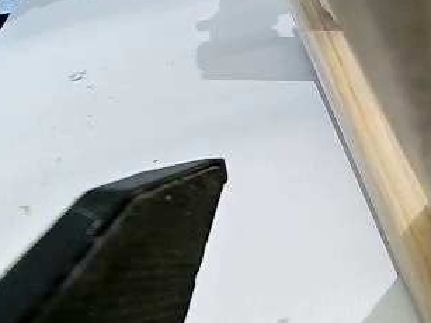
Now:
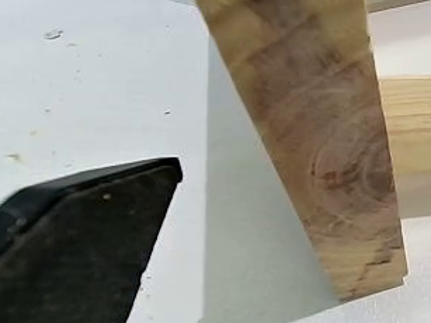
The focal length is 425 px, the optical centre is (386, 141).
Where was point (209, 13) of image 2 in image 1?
moved
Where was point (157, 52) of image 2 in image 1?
[159, 93]
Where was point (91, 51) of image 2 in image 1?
[105, 93]
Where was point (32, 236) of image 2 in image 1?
on the gripper
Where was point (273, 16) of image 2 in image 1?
moved
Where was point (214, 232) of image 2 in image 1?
hidden
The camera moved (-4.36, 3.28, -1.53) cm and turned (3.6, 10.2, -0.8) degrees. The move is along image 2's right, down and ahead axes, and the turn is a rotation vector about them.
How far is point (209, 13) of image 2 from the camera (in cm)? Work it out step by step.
Match in image 1: it moved, so can't triangulate
Depth by eye ≈ 6.5 cm
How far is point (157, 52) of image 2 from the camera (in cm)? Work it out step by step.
Match in image 1: (159, 93)
Lens distortion: small
Without the rotation = (159, 93) rotated by (-3.6, -10.2, 0.8) degrees = (53, 112)
Parallax in x = 53 - 157 = -104 px
Pixels from centre = 53 - 386 = -333 px
Depth = (focal length × move right - pixels from centre × move ahead) / parallax = (425 × (-4.36) - (-333) × (-1.53)) / (-104) = (-1853 - 509.49) / (-104) = -2362.49 / (-104) = 22.7 cm
